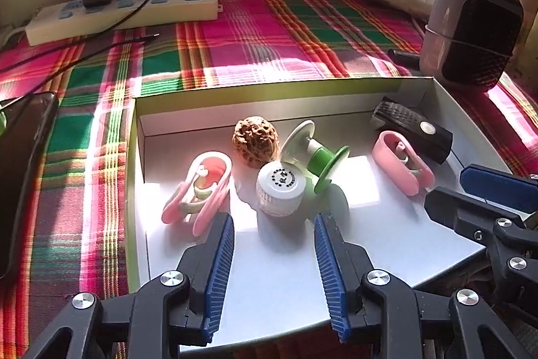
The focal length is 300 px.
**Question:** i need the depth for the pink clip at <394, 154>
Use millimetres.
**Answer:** About 189 millimetres

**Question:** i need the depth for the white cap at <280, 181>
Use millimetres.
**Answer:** About 163 millimetres

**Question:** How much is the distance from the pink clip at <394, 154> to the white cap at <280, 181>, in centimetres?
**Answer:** About 8.2 centimetres

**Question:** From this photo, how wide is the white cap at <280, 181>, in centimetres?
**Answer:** About 2.6 centimetres

